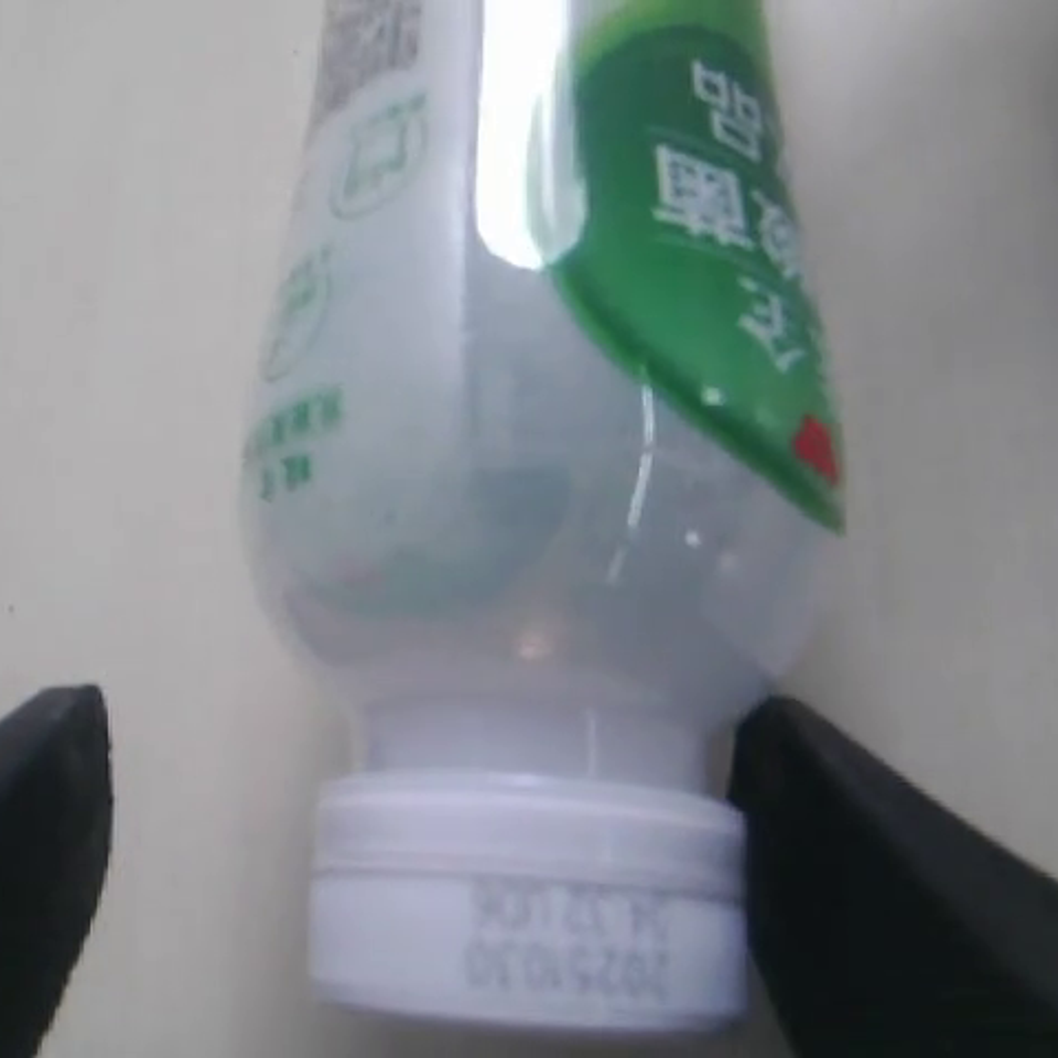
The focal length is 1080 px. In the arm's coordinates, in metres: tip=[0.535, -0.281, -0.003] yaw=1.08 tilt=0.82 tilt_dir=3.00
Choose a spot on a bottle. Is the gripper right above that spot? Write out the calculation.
Bottle: pixel (448, 508)
Spot straight below the gripper: (436, 769)
Gap right in the image ~ 0.014 m
Gap up in the image ~ 0.016 m
Image right, in the arm's axes = (cos(yaw), sin(yaw)) = (cos(1.08), sin(1.08)) = (0.471, 0.882)
Image up, in the arm's axes = (-sin(yaw), cos(yaw)) = (-0.882, 0.471)
Move = gap right * image right + gap up * image up = 0.014 * (0.471, 0.882) + 0.016 * (-0.882, 0.471) = (-0.008, 0.020) m
New position = tip + move = (0.535, -0.281) + (-0.008, 0.020) = (0.527, -0.261) m
Length of the move = sqrt((-0.008)**2 + 0.020**2) = 0.022 m
Lined up (within 0.02 m)? 0.022 >= 0.02, so no
